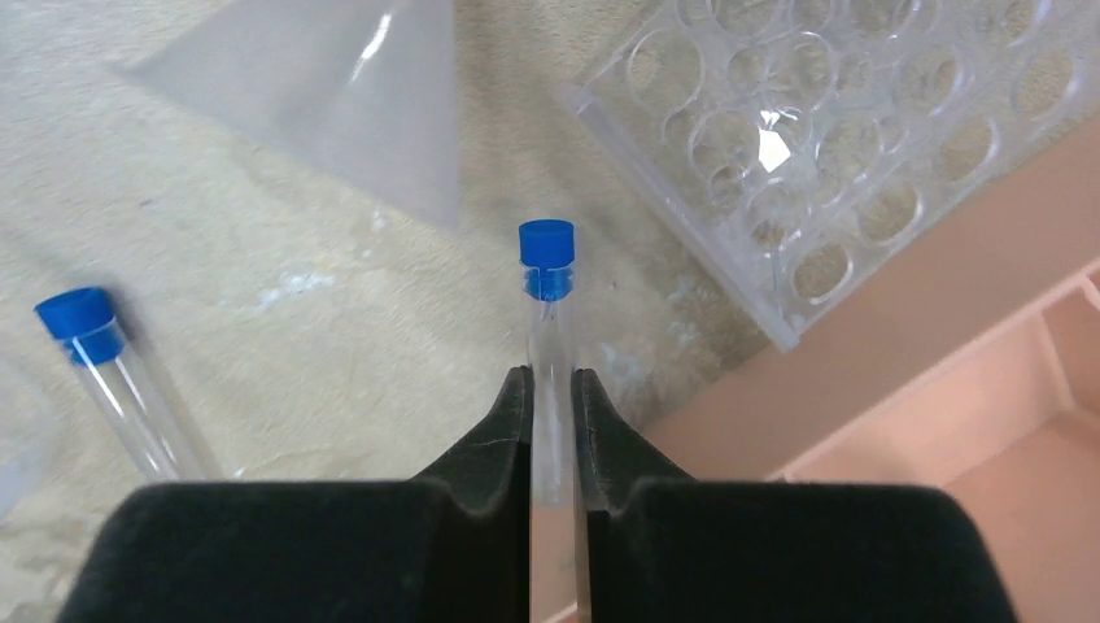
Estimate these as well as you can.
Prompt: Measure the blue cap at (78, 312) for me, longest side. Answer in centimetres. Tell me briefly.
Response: Roughly 1.8 cm at its longest.

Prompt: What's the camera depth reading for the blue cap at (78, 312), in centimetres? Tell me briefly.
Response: Looks like 13.3 cm.

